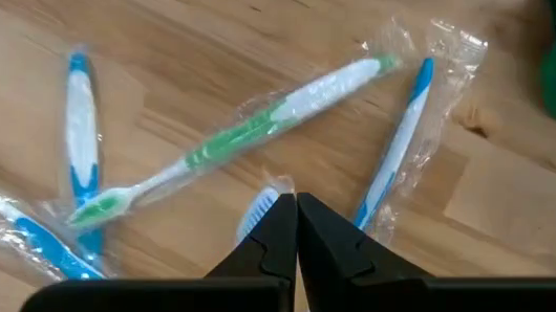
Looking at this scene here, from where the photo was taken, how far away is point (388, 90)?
17.8 centimetres

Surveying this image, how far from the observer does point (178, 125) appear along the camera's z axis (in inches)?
7.07

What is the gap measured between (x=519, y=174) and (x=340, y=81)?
0.11m

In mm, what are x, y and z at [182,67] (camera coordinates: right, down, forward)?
(-51, -47, 179)

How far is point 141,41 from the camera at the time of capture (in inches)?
7.01

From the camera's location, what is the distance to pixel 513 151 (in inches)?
7.11

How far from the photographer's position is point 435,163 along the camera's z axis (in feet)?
0.59

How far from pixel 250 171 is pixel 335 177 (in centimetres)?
4.4

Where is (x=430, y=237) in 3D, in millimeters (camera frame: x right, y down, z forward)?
(80, 43, 182)

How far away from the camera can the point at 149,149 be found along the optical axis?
180 mm

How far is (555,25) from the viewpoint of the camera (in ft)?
0.52

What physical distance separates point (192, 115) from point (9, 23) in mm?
113

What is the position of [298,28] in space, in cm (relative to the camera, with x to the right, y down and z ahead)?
(1.1, -6.8, 17.8)

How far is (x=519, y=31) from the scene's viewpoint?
0.583ft

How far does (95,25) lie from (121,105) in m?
0.05

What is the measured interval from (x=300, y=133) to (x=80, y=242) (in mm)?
129

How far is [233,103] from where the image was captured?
0.18 metres

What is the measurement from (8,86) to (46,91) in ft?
0.07
